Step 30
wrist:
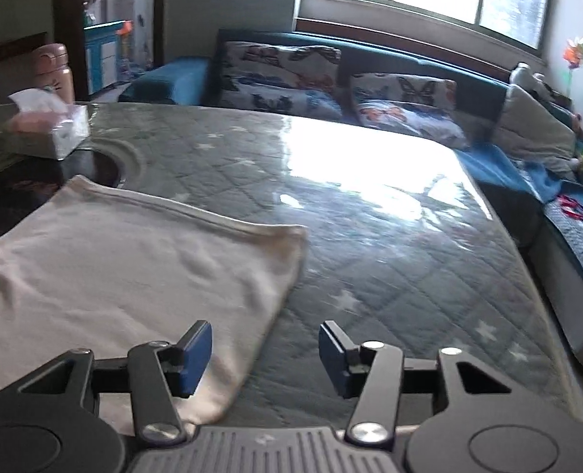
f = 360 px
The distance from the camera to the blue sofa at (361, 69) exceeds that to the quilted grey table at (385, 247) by 140.7 cm.
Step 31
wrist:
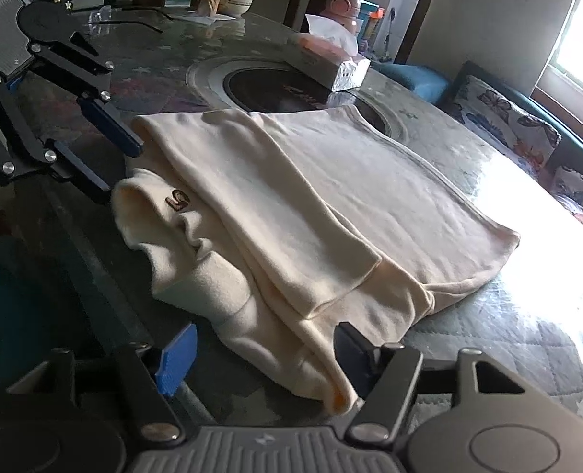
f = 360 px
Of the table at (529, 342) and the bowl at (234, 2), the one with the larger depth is the bowl.
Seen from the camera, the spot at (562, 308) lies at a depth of 30.8 cm.
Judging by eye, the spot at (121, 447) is 4.7 cm from the camera.
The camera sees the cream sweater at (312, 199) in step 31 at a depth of 26.5 cm.
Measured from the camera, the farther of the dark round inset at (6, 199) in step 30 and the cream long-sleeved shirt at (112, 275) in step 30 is the dark round inset.
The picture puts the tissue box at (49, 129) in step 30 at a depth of 39.7 cm.
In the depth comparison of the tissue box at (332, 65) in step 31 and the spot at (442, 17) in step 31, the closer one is the tissue box at (332, 65) in step 31.
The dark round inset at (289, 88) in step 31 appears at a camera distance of 48.8 cm.
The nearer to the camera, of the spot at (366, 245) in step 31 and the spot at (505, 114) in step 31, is the spot at (366, 245) in step 31.
